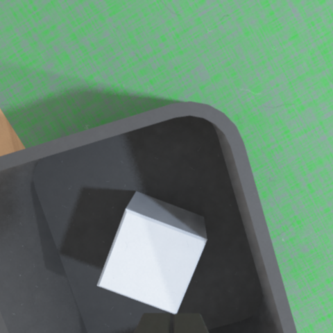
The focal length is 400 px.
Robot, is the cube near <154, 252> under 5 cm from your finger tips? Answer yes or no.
No.
